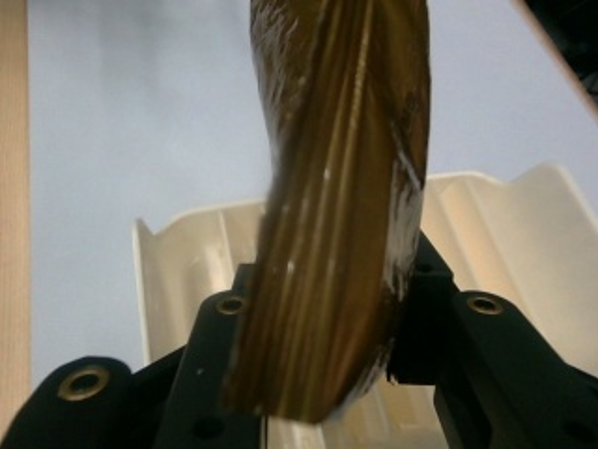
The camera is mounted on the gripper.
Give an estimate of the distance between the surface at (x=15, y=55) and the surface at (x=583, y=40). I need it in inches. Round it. 68 inches
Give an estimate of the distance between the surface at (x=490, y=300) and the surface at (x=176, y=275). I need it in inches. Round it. 7 inches
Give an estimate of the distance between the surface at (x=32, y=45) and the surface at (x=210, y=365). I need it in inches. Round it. 14 inches
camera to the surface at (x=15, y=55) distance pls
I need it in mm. 334 millimeters
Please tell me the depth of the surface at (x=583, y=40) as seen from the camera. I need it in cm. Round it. 142 centimeters
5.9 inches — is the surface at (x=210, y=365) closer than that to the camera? Yes
